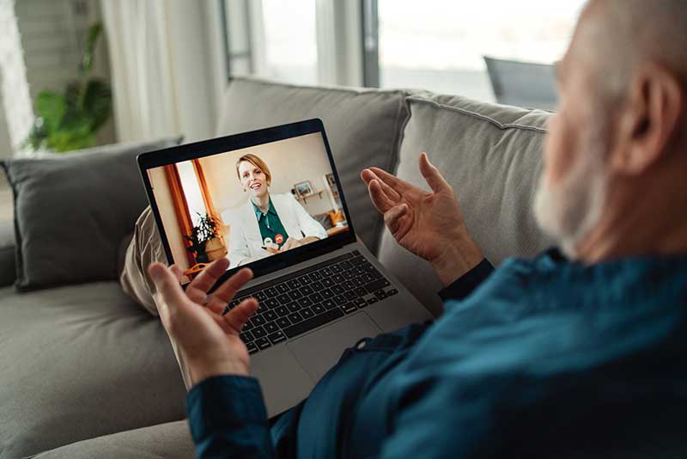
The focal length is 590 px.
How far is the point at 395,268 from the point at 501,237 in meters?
0.27

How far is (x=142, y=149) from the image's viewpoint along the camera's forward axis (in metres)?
1.74

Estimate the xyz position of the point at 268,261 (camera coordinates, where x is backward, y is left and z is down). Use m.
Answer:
(-1.05, 0.13, 0.06)

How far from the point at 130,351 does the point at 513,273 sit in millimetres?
974

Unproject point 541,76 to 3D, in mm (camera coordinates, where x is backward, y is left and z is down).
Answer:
(-1693, -570, -439)

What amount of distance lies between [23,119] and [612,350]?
4006 millimetres

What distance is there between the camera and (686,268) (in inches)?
18.2

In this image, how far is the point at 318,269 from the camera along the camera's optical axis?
1089mm

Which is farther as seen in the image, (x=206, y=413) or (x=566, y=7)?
(x=566, y=7)

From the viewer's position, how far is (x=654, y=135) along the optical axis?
1.55 ft

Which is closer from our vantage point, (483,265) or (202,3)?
(483,265)

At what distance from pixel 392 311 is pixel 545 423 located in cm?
58

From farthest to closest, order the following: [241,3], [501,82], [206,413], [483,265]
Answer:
1. [241,3]
2. [501,82]
3. [483,265]
4. [206,413]

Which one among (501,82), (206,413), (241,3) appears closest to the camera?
(206,413)

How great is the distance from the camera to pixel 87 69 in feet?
11.5

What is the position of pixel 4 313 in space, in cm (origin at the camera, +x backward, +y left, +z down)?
(-147, 85, 21)

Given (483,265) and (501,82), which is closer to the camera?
(483,265)

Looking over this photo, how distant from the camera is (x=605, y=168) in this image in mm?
519

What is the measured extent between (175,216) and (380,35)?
6.28 feet

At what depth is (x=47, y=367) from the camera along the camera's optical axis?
4.00 ft

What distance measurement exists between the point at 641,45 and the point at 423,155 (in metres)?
0.55

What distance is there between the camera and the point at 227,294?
824mm

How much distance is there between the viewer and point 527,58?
235 centimetres
